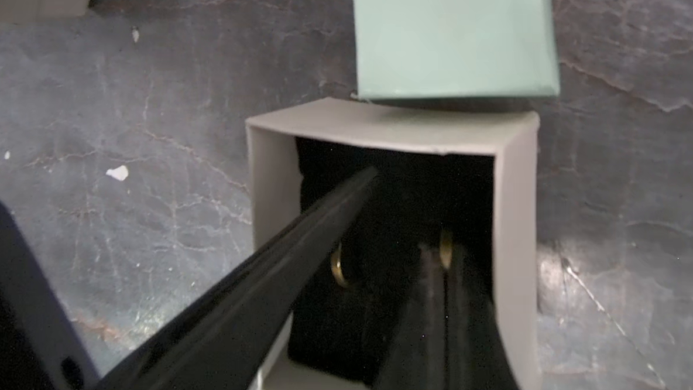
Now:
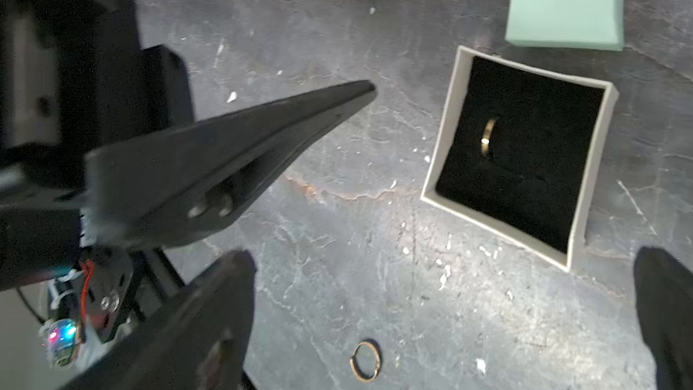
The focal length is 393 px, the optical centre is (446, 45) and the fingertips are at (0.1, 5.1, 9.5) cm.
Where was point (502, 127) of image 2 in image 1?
[362, 235]
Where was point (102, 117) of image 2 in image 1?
out of view
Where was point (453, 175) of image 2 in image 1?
[310, 327]
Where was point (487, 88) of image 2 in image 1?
[332, 171]
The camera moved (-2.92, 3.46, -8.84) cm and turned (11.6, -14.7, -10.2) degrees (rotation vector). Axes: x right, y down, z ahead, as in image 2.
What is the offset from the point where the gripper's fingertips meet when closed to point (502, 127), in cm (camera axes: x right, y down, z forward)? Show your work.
Same point in image 1: (362, 235)
Lens distortion: small
Corrected for the turn = (362, 235) rotated by (-11.6, 14.7, 10.2) degrees = (417, 325)
Shift in y = 325 - 127 = 198 px
Pixels from centre = 325 - 45 = 280 px
Depth = (focal length × move down - pixels from centre × move ahead) / shift = (393 × 3.46 - 280 × (-8.84)) / 198 = (1359.78 - (-2475.2)) / 198 = 3834.98 / 198 = 19.4 cm
Right of the camera ≈ 2.8 cm
Down from the camera ≈ 3.8 cm
From the fingertips = (right, down, depth) - fingertips = (2.8, 3.8, 19.4) - (0.1, 5.1, 9.5) = (2.7, -1.3, 9.9) cm
Is that point where the fingertips would close? no
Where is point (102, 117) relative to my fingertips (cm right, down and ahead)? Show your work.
Same point in image 1: out of view, so can't triangulate
Depth ≈ 12.3 cm
Right of the camera ≈ -10.8 cm
Down from the camera ≈ 2.1 cm
From the fingertips = (right, down, depth) - fingertips = (-10.8, 2.1, 12.3) - (0.1, 5.1, 9.5) = (-10.9, -3.0, 2.8) cm
Is that point where the fingertips would close? no
